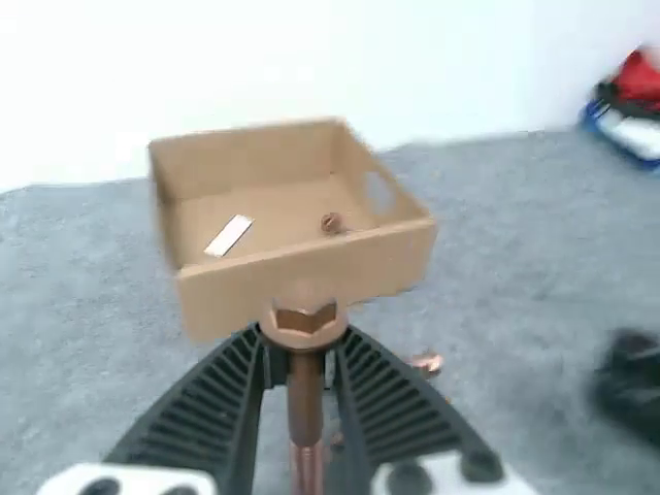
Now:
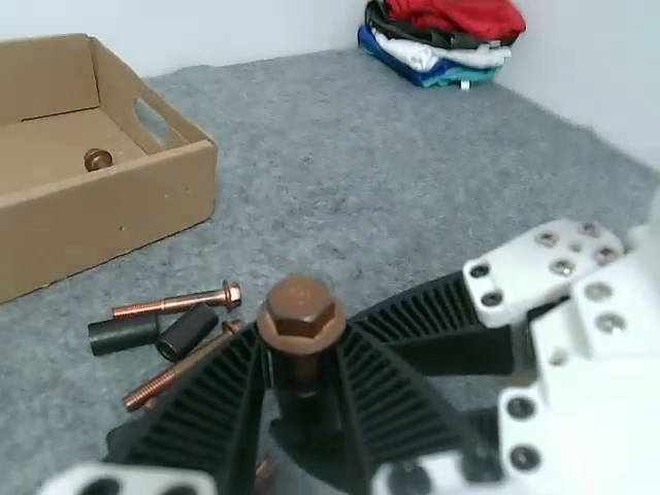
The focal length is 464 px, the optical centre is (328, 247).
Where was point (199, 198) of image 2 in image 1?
[412, 268]
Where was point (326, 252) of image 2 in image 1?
[528, 339]
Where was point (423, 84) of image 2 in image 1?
[655, 169]
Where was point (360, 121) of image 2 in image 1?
[578, 205]
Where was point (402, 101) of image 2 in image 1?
[630, 187]
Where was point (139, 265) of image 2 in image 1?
[352, 319]
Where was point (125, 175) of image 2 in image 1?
[358, 244]
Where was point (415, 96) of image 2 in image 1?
[644, 182]
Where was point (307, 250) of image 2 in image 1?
[509, 333]
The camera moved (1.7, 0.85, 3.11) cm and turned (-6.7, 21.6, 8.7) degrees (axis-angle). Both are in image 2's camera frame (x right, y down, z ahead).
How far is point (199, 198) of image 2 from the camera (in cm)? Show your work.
Match in image 1: (412, 268)
Lens distortion: small
Corrected for the turn = (412, 268) rotated by (6.7, -21.6, -8.7) degrees = (233, 214)
Disparity in x = 233 - 199 = 34 px
Pixels from centre = 233 - 328 = -95 px
Depth = (focal length * move right - pixels from centre * move ahead) / disparity = (464 * 1.7 - (-95) * 3.11) / 34 = (788.8 - (-295.45)) / 34 = 1084.25 / 34 = 31.9 cm
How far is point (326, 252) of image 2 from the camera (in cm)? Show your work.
Match in image 1: (528, 339)
Lens distortion: small
Corrected for the turn = (528, 339) rotated by (6.7, -21.6, -8.7) degrees = (347, 262)
Disparity in x = 347 - 326 = 21 px
Pixels from centre = 347 - 328 = 19 px
Depth = (focal length * move right - pixels from centre * move ahead) / disparity = (464 * 1.7 - 19 * 3.11) / 21 = (788.8 - 59.09) / 21 = 729.71 / 21 = 34.7 cm
